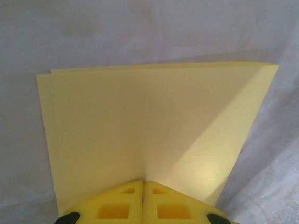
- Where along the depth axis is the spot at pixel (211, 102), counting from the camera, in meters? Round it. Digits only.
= 0.09
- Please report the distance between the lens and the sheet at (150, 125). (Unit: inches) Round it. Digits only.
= 3
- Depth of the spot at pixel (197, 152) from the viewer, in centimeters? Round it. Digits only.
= 10
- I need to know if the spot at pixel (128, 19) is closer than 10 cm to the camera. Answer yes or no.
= Yes.
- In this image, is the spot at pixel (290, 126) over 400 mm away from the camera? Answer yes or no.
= No.
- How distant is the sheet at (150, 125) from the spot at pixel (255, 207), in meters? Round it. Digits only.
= 0.19
